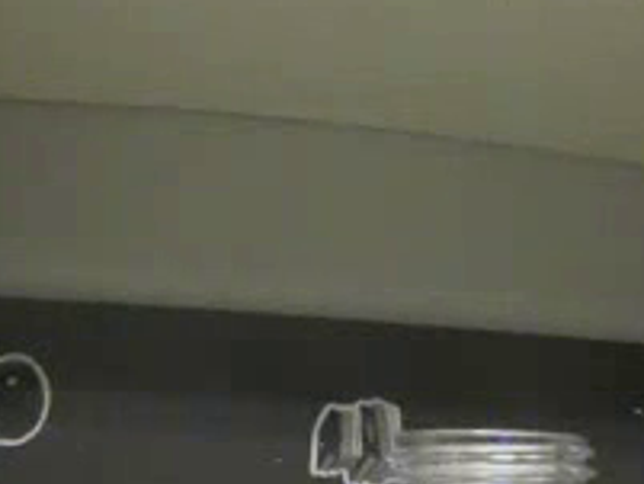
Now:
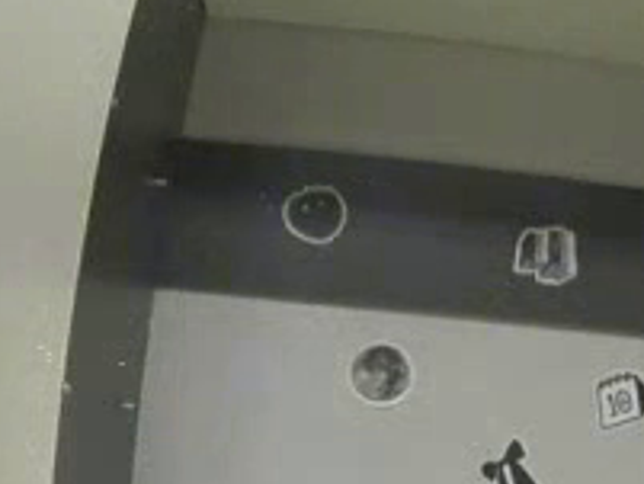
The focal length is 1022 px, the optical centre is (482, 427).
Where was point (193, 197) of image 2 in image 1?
out of view
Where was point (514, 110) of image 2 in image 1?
[299, 215]
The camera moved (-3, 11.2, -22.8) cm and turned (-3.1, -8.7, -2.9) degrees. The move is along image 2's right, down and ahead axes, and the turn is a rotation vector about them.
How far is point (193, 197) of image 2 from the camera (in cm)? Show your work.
Match in image 1: out of view, so can't triangulate
Estimated depth ≈ 64.4 cm
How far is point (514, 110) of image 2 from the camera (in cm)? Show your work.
Match in image 1: (299, 215)
Lens distortion: too large to triangulate
Estimated depth ≈ 66.8 cm
